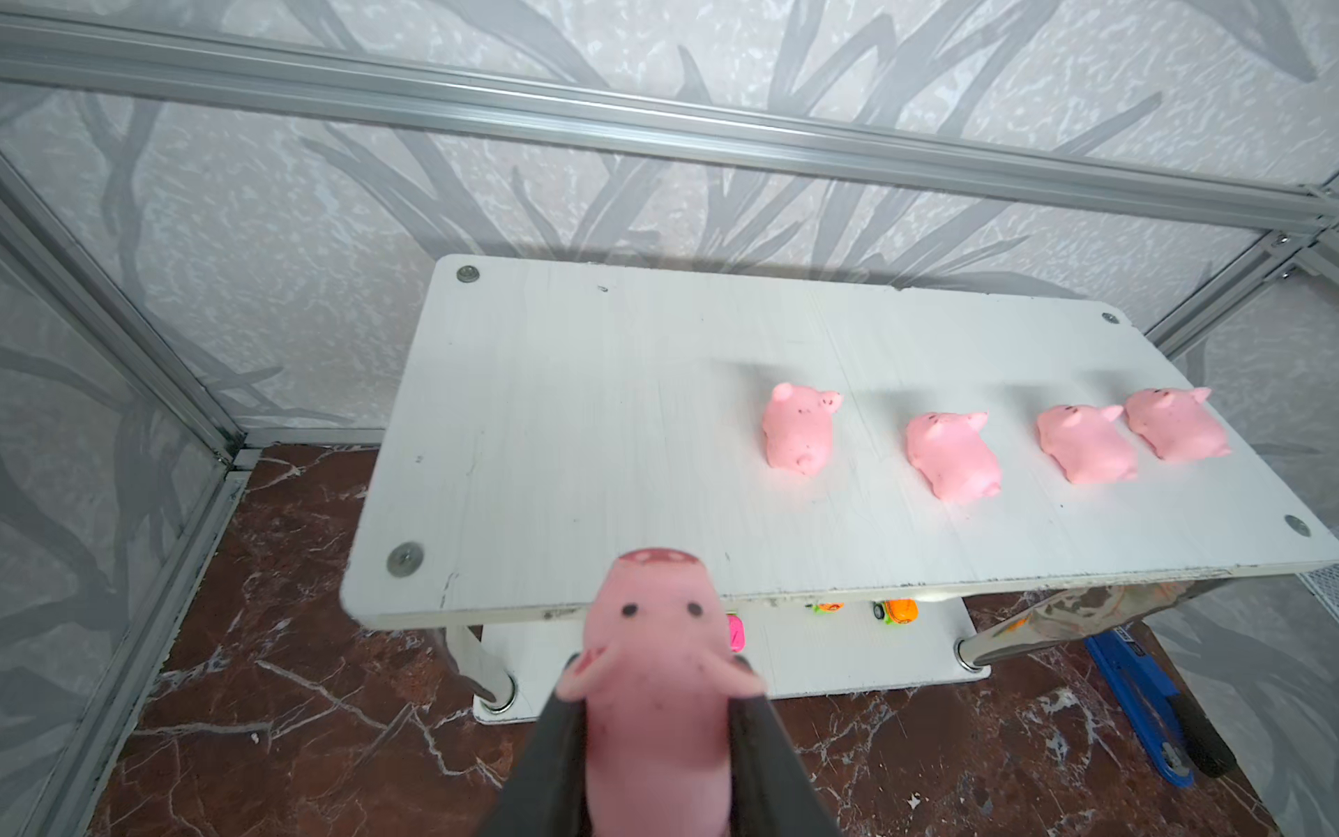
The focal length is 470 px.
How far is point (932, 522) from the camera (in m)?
0.23
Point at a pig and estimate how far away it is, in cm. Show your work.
Pixel: (657, 675)
Opposite edges: (563, 673), (727, 717)
Span in the image = √((727 − 563)² + (717 − 673)²) = 170 px
Real span ≈ 2.9 cm
Distance = focal length × real span / span in the image = 470 × 2.9 / 170 = 8.0 cm
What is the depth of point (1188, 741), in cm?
48.6
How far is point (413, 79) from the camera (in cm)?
32.4
